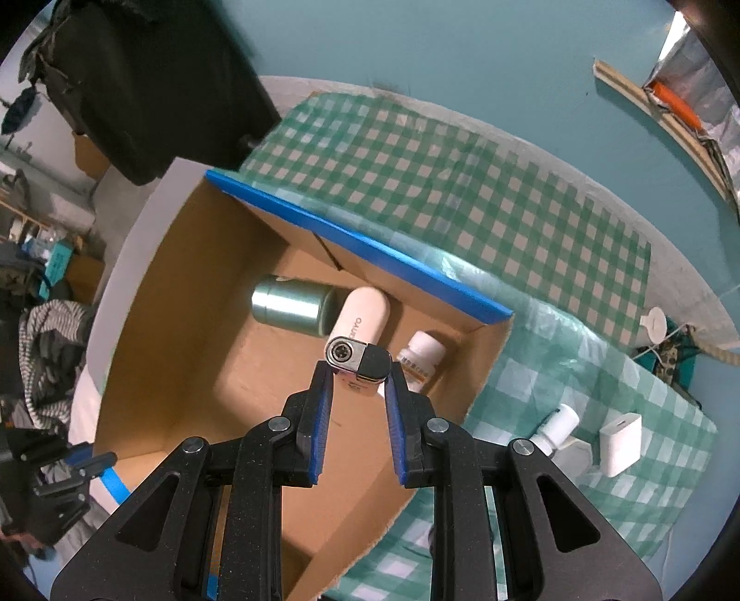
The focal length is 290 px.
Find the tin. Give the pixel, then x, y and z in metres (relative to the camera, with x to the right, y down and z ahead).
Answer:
(294, 308), at (-0.050, 0.007, 0.217)

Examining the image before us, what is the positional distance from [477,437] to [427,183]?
579mm

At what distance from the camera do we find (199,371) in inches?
10.50

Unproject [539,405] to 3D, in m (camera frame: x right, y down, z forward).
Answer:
(0.162, 0.095, 0.205)

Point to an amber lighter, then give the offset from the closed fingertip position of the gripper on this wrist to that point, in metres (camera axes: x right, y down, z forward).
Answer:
(359, 358), offset (-0.001, -0.013, -0.016)

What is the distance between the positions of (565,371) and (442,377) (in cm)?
12.2

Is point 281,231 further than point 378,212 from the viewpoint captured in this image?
No

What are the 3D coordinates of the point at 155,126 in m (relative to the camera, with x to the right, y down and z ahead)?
(-0.630, -0.537, 0.593)

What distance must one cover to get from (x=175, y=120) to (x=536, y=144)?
105.8 cm

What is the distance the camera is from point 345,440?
22.9 cm

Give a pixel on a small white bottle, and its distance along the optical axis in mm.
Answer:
[558,428], 178 mm

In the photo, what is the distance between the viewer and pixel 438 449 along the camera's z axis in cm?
7.2

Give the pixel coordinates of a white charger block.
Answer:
(622, 444)

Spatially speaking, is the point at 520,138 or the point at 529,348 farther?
the point at 520,138

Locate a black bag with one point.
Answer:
[153,88]

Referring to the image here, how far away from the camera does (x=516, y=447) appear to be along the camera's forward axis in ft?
0.211

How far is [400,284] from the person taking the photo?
175 mm

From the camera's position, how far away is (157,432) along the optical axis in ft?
0.780

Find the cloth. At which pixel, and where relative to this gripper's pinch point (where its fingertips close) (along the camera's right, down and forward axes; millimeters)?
[463, 185], offset (242, -301, 466)

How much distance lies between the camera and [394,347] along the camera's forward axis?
0.781ft

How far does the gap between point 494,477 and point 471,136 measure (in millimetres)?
771

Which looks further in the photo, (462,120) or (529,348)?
(462,120)

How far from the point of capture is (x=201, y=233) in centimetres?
20.6
